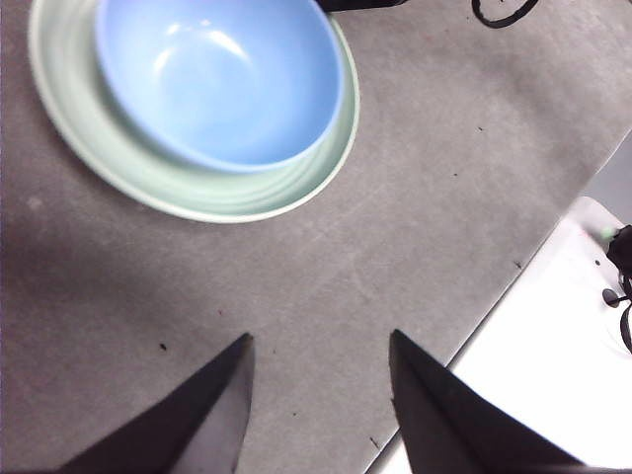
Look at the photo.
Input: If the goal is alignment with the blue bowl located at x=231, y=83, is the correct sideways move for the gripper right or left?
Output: left
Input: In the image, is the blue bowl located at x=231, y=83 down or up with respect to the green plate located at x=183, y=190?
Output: up
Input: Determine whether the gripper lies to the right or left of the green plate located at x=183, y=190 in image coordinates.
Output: right
